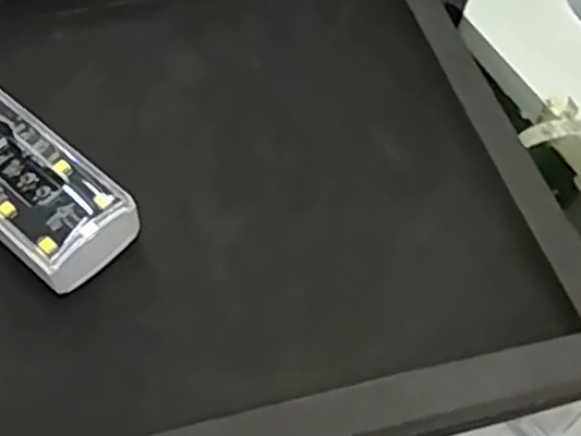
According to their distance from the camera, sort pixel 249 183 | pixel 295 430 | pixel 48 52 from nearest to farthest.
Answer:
pixel 295 430, pixel 249 183, pixel 48 52

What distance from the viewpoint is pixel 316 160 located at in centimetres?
35.2

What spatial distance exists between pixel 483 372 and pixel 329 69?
7.04 inches

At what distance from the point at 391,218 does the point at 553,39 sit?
0.142 m

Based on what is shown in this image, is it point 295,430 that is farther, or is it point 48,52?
point 48,52

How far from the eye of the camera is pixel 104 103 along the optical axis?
0.381 m

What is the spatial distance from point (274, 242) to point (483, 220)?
0.094m

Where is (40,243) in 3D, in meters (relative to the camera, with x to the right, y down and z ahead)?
(-0.097, 0.010, 0.291)

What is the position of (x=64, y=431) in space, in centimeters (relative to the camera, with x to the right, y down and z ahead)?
(-8.3, 7.8, 27.8)

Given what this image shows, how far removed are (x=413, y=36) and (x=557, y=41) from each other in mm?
75

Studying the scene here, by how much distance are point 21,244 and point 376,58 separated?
198 millimetres

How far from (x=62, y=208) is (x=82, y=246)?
0.019 metres

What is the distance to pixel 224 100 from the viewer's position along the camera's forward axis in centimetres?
37.4

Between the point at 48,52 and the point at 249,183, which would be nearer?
the point at 249,183

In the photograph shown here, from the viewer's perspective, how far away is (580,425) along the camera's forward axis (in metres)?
0.349

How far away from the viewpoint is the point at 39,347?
0.289 metres

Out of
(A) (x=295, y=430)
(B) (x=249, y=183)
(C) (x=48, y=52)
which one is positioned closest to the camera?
(A) (x=295, y=430)

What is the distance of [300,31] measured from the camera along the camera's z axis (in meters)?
0.401

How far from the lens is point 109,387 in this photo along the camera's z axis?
0.933ft

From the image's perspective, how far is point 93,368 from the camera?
0.945ft

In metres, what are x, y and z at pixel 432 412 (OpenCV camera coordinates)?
(0.050, 0.068, 0.266)

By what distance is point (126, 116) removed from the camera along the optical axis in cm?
37.6

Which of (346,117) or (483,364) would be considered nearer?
(483,364)
